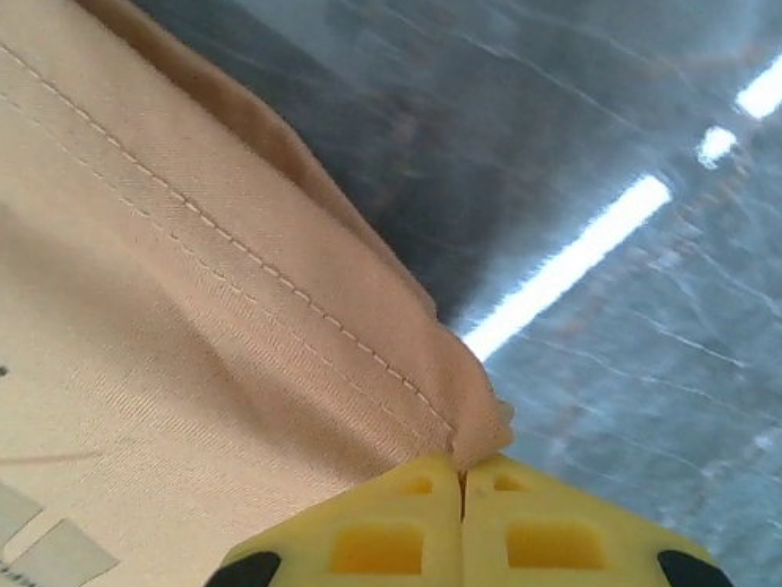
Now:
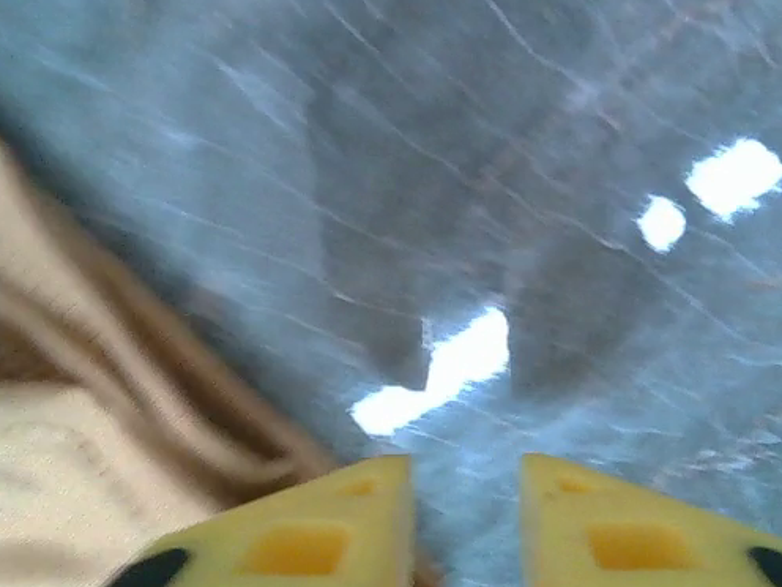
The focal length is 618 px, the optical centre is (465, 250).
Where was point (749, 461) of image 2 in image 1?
[677, 256]
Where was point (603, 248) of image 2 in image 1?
[491, 57]
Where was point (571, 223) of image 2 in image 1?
[458, 36]
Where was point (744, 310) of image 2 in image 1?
[636, 100]
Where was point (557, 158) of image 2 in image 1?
out of view
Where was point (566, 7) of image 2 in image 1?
out of view
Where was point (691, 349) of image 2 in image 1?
[596, 147]
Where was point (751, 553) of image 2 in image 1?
on the gripper
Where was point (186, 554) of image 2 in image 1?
on the gripper
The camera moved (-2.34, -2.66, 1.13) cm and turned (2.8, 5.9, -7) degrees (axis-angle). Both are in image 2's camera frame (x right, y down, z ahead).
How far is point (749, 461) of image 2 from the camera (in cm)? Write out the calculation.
In image 1: (677, 256)
Lens distortion: small
Corrected for the turn = (677, 256) rotated by (-2.8, -5.9, 7) degrees = (605, 307)
Parallax in y = 307 - 461 = -154 px
Pixels from centre = 307 - 250 = 57 px
Depth = (focal length * move down - pixels from centre * move ahead) / parallax = (618 * (-2.66) - 57 * 1.13) / (-154) = (-1643.88 - 64.41) / (-154) = -1708.29 / (-154) = 11.1 cm
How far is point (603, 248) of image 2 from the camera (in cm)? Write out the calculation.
In image 1: (491, 57)
Lens distortion: small
Corrected for the turn = (491, 57) rotated by (-2.8, -5.9, 7) degrees = (449, 90)
Parallax in y = 90 - 248 = -158 px
Pixels from centre = 90 - 250 = -160 px
Depth = (focal length * move down - pixels from centre * move ahead) / parallax = (618 * (-2.66) - (-160) * 1.13) / (-158) = (-1643.88 - (-180.8)) / (-158) = -1463.08 / (-158) = 9.3 cm
